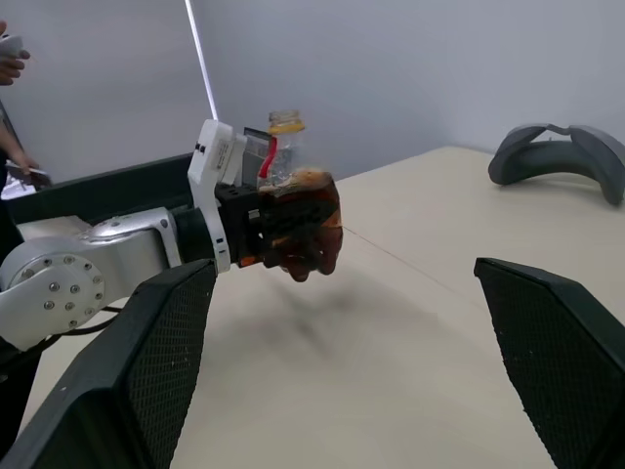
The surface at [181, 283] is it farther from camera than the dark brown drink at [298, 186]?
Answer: no
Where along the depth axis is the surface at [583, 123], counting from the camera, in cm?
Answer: ~56.6 centimeters
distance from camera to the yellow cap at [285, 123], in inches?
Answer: ~12.1 inches
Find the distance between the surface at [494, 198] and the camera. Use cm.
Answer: ~54.1 centimeters
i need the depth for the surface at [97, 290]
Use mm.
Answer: ~245 millimeters
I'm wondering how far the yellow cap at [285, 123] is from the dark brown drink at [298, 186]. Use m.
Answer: ~0.052 meters
